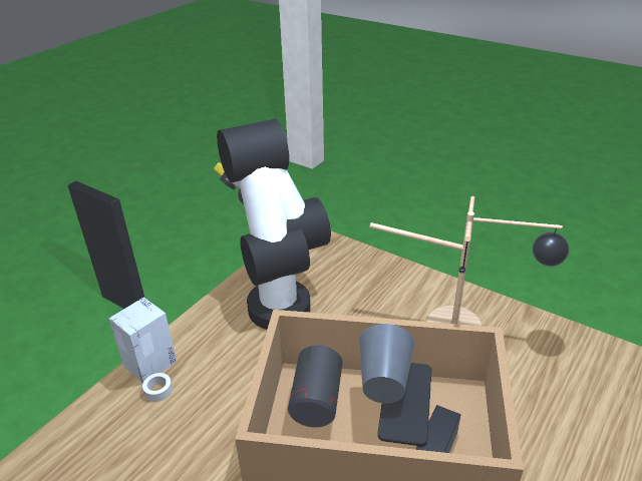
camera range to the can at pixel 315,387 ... 90.7 centimetres
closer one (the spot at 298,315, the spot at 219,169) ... the spot at 298,315
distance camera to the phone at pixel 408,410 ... 91.9 centimetres
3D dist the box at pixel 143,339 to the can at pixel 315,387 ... 31.0 centimetres
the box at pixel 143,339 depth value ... 100.5 centimetres
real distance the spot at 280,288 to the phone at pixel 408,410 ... 33.6 centimetres
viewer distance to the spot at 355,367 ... 105.8 centimetres
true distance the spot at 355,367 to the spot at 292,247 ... 24.1 centimetres
